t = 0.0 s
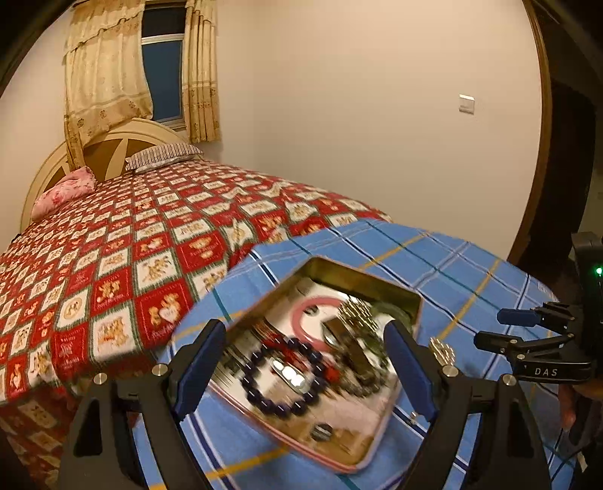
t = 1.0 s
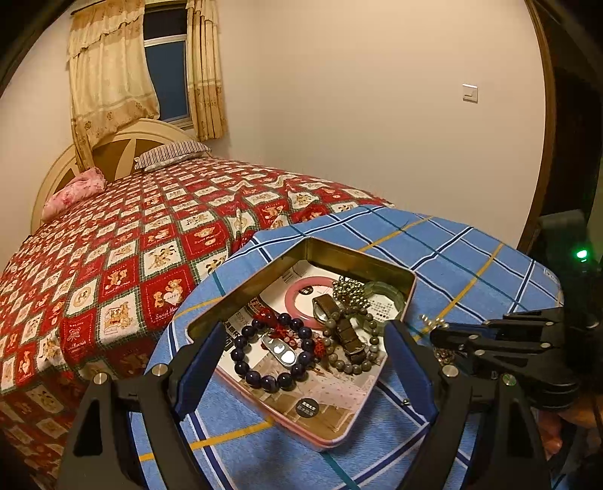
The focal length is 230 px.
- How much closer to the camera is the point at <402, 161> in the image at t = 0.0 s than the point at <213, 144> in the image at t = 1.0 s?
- 72.4 centimetres
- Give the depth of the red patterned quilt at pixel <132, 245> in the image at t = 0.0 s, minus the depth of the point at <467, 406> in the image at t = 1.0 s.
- 35.1 centimetres
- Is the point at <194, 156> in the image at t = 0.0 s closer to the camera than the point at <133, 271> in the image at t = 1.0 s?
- no
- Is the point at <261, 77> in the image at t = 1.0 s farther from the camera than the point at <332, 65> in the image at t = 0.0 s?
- yes
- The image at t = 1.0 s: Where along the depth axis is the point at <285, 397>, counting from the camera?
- ~16.7 centimetres
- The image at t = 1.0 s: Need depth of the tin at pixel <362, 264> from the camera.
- ~27.2 centimetres
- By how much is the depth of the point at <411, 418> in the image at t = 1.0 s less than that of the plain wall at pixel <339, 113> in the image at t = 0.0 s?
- 122.0 centimetres
